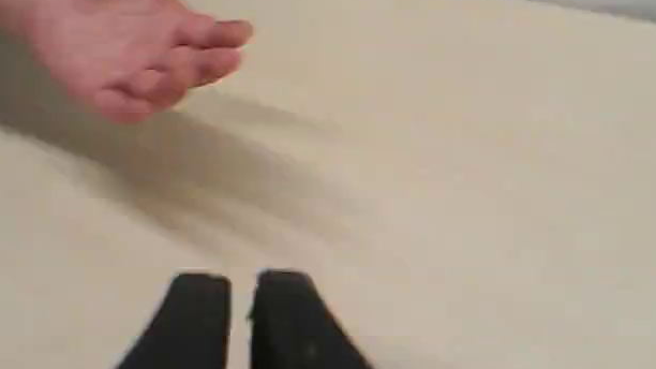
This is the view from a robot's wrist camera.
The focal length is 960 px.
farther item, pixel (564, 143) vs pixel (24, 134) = pixel (24, 134)
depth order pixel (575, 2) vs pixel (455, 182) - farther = pixel (575, 2)
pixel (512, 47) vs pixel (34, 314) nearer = pixel (34, 314)
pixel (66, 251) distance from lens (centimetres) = 62
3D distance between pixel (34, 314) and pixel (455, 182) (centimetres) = 27
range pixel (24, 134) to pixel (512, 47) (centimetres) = 38
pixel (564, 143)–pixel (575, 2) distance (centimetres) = 14
